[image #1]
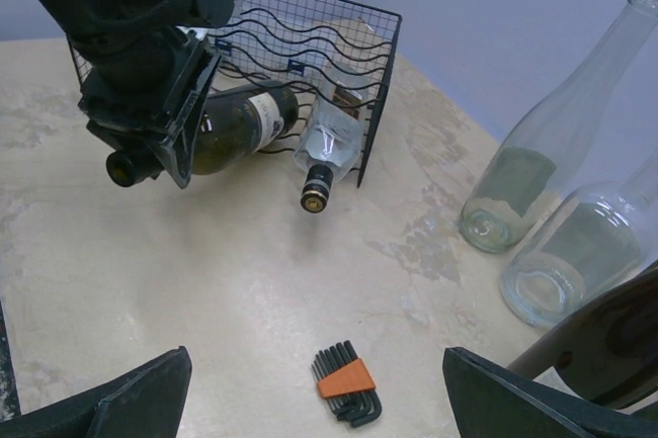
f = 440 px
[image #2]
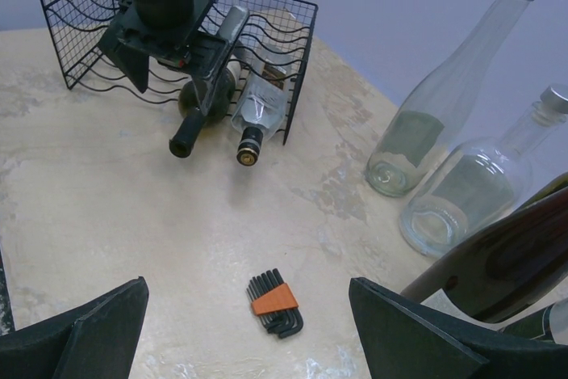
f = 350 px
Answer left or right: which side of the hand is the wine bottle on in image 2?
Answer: right
